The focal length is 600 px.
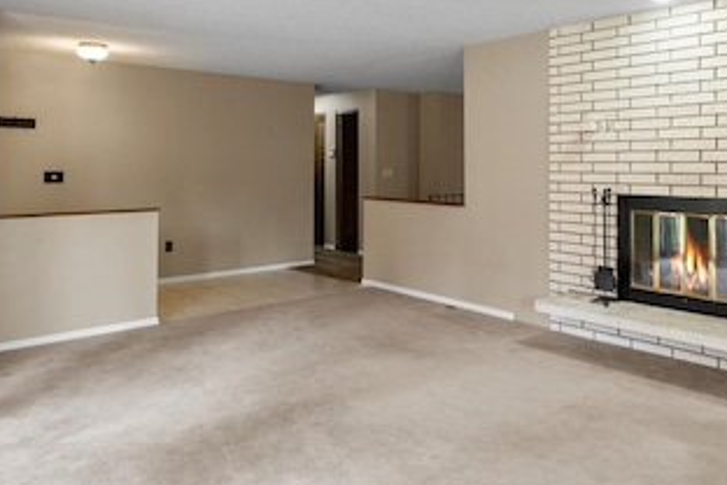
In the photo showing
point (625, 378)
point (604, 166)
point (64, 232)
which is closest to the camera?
point (625, 378)

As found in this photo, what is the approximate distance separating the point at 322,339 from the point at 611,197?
2.51 metres

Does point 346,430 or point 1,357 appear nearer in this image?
point 346,430

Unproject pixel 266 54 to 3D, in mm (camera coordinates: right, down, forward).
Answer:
(-958, -1987, 6281)

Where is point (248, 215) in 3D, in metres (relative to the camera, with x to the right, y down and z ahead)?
(-1.41, -0.42, 8.18)

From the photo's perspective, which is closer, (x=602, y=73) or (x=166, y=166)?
(x=602, y=73)

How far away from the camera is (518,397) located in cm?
354

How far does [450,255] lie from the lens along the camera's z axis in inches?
231

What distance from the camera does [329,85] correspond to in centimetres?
856

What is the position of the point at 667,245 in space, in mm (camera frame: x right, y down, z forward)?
(2212, 24, 4070)

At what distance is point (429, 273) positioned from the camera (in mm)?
6137

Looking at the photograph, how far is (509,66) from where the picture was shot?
16.7 ft

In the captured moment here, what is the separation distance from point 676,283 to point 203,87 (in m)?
5.98

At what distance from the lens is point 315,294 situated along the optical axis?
6666 mm

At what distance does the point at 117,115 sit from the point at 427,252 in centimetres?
390

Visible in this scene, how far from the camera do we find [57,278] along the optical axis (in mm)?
5310

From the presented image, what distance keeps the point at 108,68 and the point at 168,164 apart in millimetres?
1254

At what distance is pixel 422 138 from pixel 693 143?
589cm

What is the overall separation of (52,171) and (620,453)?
249 inches

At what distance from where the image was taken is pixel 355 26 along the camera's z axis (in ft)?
15.8

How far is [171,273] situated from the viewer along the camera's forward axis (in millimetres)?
7729

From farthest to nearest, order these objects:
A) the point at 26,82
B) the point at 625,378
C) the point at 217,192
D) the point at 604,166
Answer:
the point at 217,192, the point at 26,82, the point at 604,166, the point at 625,378
